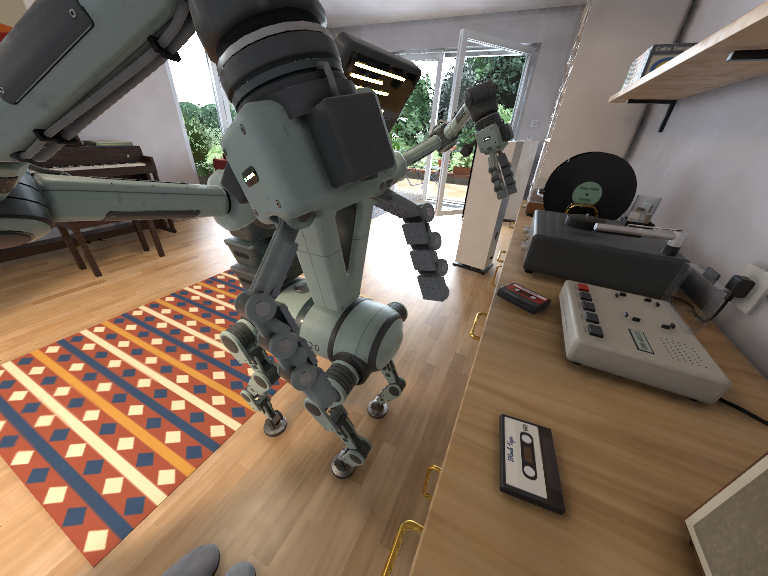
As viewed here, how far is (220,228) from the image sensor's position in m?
3.334

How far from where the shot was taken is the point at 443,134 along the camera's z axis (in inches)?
39.11

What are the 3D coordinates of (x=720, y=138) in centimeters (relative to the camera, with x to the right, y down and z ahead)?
(98.5, -43.7, 81.9)

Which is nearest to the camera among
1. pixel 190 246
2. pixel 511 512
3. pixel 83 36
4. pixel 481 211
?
pixel 83 36

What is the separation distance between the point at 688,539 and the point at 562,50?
4864 mm

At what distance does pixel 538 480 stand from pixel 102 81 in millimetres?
507

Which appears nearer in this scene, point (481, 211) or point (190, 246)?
point (481, 211)

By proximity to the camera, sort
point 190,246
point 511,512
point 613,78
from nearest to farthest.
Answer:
point 511,512
point 613,78
point 190,246

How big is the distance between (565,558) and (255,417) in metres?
1.248

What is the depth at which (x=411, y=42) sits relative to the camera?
4094 mm

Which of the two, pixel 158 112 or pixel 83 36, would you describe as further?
pixel 158 112

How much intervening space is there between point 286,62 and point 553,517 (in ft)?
1.450

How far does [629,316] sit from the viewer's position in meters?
0.542

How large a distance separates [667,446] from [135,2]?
652mm

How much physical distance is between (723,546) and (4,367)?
8.052 feet

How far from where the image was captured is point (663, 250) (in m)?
0.679

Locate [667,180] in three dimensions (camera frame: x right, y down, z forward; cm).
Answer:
(107.3, -40.7, 105.9)

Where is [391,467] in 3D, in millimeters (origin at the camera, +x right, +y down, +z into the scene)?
(29, 689, 1074)

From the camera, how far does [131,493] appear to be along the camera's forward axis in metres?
0.952

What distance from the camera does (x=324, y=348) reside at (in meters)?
0.825

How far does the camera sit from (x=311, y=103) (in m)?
0.129

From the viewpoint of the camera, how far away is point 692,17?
1261 mm
